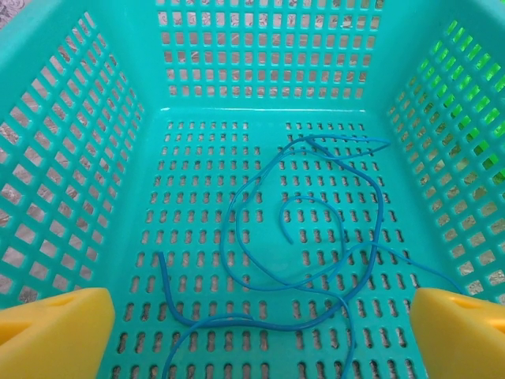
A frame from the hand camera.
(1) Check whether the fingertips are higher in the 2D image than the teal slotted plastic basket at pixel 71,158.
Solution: no
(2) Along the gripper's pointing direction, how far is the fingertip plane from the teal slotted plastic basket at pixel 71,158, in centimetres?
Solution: 8.5
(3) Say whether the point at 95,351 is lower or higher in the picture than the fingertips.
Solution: lower
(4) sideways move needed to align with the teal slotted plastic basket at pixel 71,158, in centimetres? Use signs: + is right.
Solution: -10.1
